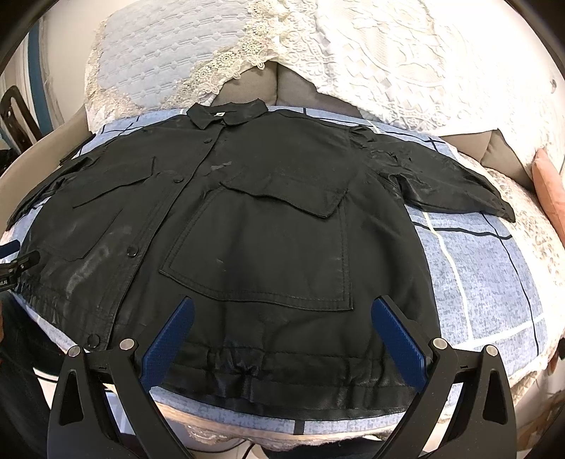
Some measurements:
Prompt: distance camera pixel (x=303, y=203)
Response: approx. 23.7 cm

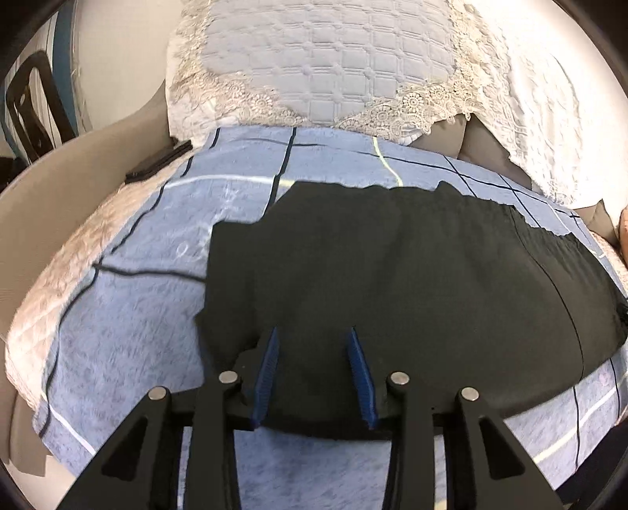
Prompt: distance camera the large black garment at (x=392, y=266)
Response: approx. 16.8 cm

